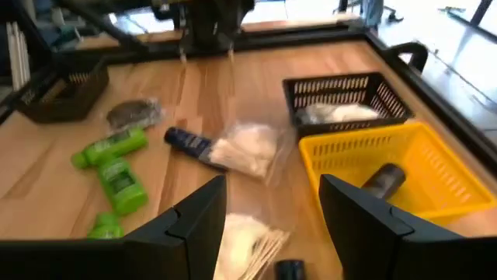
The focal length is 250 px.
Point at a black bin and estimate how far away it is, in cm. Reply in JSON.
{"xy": [363, 89], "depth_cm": 40.0}
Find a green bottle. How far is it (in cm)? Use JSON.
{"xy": [128, 140], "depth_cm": 35.9}
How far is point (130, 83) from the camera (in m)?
0.518
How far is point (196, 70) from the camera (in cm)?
53.7
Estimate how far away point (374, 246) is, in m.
0.067
